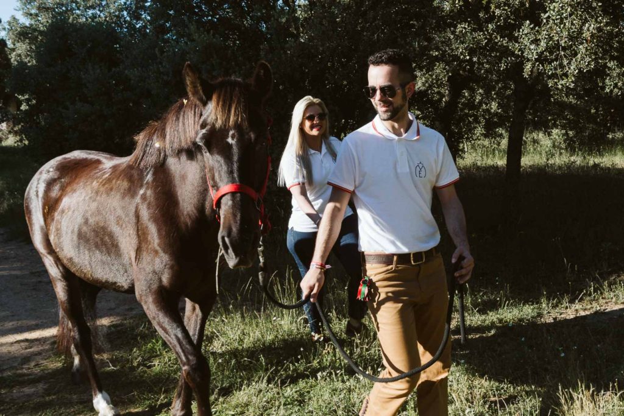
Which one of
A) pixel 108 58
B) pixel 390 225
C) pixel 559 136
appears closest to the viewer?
pixel 390 225

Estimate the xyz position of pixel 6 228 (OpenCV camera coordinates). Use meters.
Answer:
(-6.50, 0.44, 10.87)

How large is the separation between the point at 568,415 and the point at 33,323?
5.40 metres

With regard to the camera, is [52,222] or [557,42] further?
[557,42]

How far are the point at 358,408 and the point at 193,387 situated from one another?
1.08 meters

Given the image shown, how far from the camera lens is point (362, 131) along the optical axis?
2578 mm

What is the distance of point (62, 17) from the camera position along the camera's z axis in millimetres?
10039

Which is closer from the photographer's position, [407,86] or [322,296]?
[407,86]

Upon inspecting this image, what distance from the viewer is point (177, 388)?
356 cm

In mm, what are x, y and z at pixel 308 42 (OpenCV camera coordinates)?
(-56, -2323, 7160)

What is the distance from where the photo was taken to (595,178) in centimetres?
989

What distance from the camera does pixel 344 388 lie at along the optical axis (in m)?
3.59

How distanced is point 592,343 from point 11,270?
310 inches

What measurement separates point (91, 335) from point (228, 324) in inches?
47.3

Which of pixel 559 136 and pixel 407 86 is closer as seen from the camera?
pixel 407 86

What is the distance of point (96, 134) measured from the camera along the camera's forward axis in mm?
9148

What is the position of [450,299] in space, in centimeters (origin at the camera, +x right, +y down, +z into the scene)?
(70, 46, 258)

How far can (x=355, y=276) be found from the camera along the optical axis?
164 inches

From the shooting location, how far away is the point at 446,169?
104 inches

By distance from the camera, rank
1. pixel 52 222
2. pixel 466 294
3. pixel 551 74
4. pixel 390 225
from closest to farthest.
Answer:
pixel 390 225 → pixel 52 222 → pixel 466 294 → pixel 551 74

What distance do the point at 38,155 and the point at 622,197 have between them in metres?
10.8

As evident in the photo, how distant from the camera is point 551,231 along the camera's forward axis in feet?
23.8

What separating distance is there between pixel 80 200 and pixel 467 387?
3.10 metres
